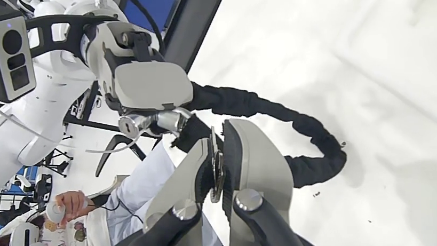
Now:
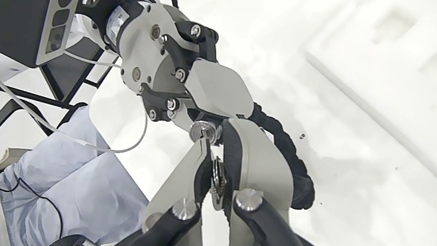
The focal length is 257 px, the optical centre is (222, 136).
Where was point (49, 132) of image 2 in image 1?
[142, 159]
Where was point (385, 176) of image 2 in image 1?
out of view
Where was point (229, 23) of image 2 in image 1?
[264, 40]
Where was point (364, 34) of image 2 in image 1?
[396, 19]
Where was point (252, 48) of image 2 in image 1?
[286, 59]
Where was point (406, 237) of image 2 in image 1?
out of view
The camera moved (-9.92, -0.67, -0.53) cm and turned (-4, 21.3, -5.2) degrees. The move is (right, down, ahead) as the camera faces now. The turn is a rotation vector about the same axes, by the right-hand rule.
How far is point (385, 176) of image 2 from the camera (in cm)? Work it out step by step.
In image 1: out of view, so can't triangulate
Estimated depth ≈ 34.8 cm
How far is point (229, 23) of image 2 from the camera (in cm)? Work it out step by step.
In image 1: (264, 40)
Lens distortion: small
With the camera's turn undone = (264, 40) rotated by (4, -21.3, 5.2) degrees = (177, 18)
Parallax in x = 177 − 229 = -52 px
Pixels from centre = 177 − 222 = -45 px
Depth = (focal length × move right − pixels from centre × move ahead) / parallax = (257 × (-9.92) − (-45) × (-0.53)) / (-52) = (-2549.44 − 23.85) / (-52) = -2573.29 / (-52) = 49.5 cm
